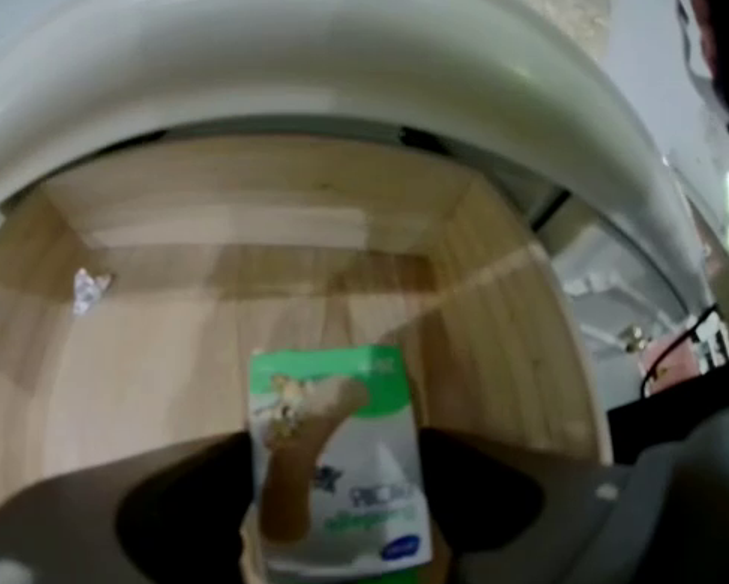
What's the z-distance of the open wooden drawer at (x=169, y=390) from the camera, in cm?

8.5 cm.

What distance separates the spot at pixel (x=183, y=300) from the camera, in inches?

4.5 in.

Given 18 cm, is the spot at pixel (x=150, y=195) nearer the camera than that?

Yes.

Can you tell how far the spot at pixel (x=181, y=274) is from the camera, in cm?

12.1 cm.

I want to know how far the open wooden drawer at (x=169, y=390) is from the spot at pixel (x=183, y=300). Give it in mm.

56 mm.

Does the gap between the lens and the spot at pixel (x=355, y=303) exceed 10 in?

No.

